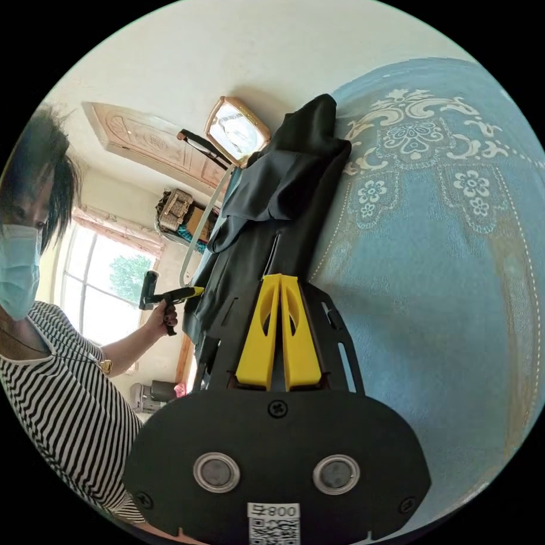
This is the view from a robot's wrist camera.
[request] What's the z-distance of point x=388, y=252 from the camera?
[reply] About 5.3 inches.
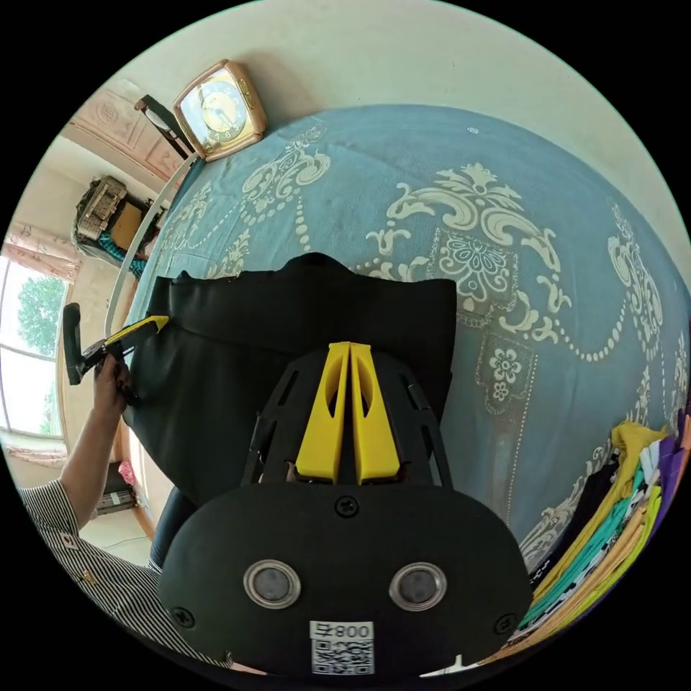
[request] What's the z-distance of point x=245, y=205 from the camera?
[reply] About 14.4 inches.
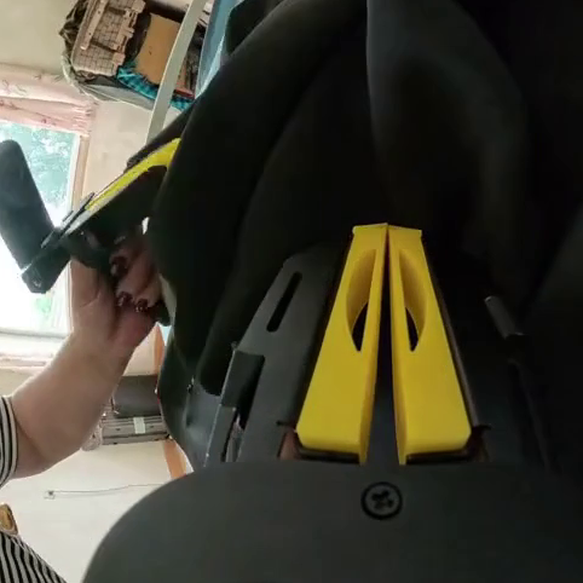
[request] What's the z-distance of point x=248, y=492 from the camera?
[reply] About 2.1 inches.
